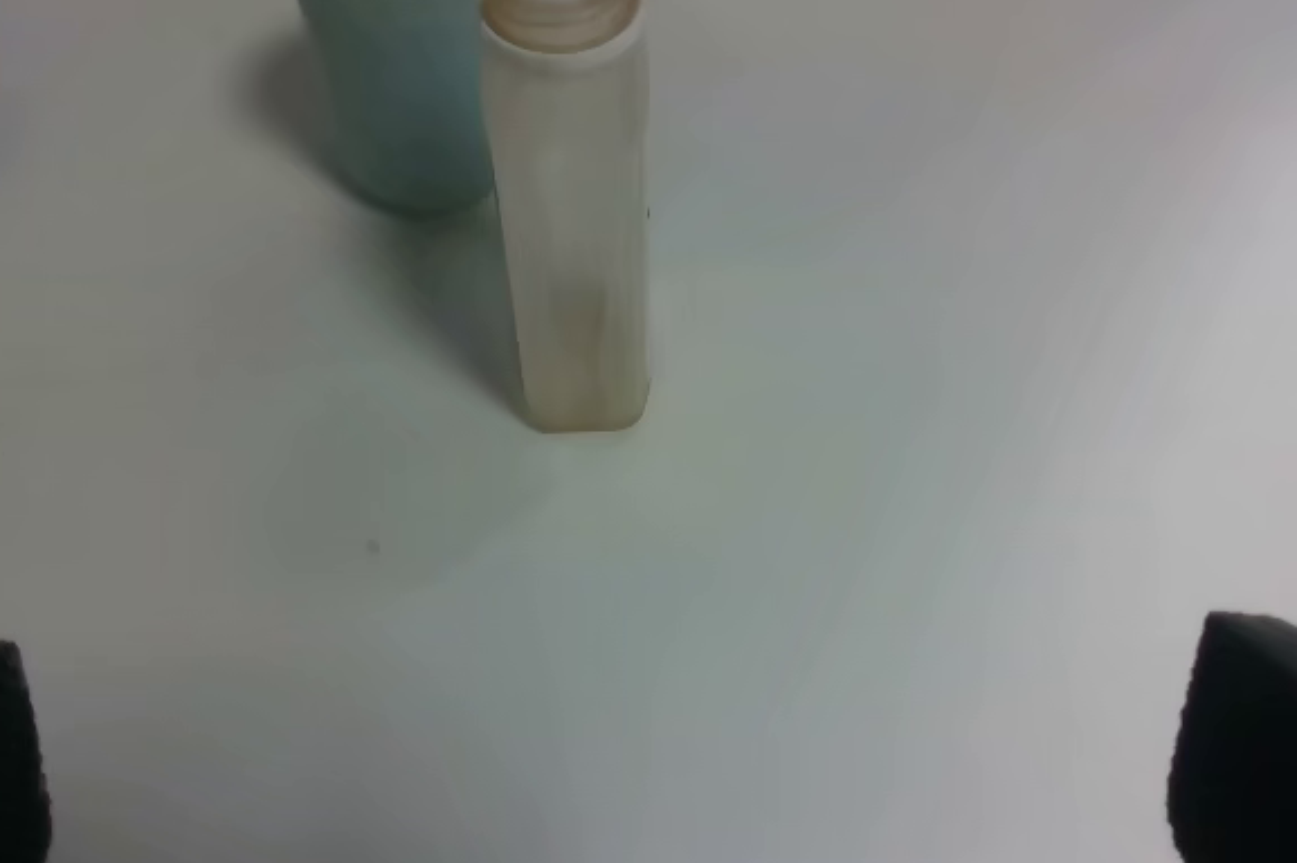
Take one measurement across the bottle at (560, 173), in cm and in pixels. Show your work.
Real span ≈ 3.7 cm
Endpoints: (496, 174), (644, 173)
Span in pixels = sqrt((644 - 496)^2 + (174 - 173)^2) = 148 px
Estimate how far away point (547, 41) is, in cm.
30.5
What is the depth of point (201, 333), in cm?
43.5
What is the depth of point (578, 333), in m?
0.376
